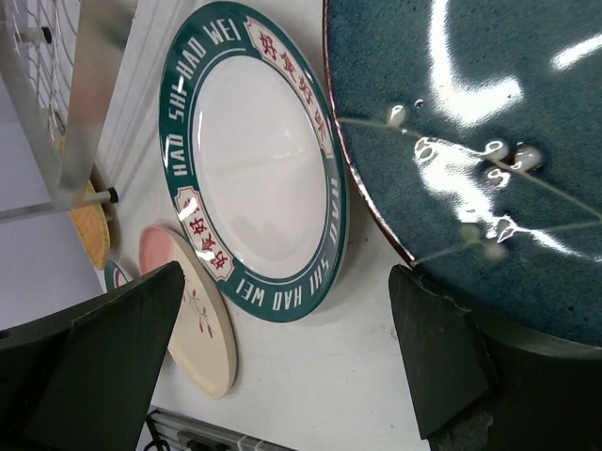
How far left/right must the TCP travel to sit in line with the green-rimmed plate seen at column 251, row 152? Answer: 3 centimeters left, approximately.
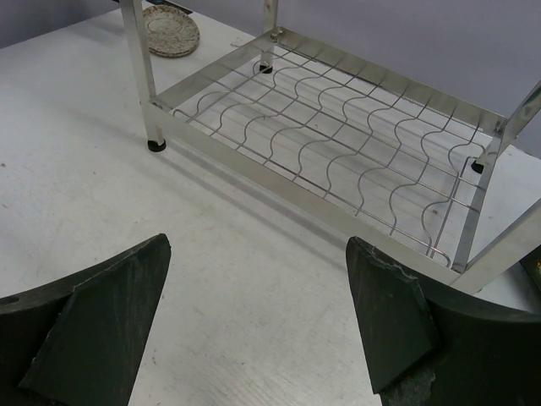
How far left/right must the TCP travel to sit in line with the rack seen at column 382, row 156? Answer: 16 centimeters right, approximately.
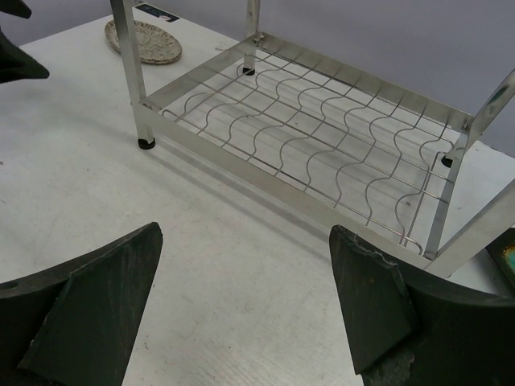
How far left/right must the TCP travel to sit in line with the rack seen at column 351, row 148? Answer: 15 centimeters right, approximately.
